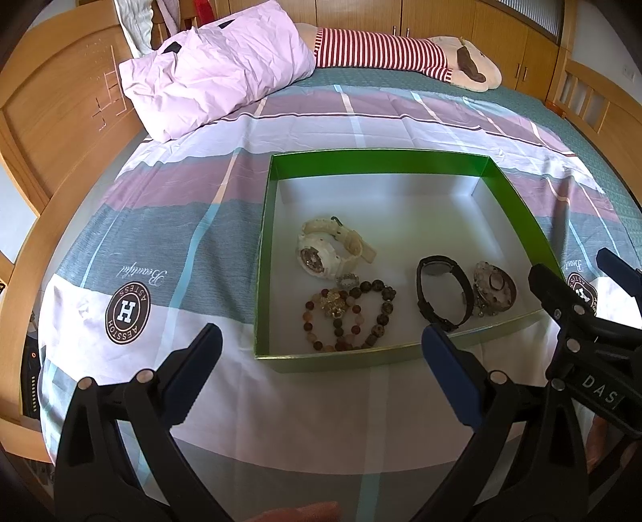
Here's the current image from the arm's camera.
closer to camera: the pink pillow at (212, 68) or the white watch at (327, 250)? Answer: The white watch, I think.
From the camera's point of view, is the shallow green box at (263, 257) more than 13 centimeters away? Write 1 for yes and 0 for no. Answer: 1
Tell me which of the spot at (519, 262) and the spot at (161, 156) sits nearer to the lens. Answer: It's the spot at (519, 262).
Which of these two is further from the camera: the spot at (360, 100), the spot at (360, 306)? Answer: The spot at (360, 100), I'd say.
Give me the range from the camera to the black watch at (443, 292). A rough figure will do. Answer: Looks like 23 centimeters.
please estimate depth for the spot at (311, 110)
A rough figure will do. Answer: Maybe 47 centimeters.
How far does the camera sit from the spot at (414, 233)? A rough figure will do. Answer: Roughly 27 centimeters.
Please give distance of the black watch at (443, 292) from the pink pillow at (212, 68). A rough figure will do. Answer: My estimate is 62 centimeters.
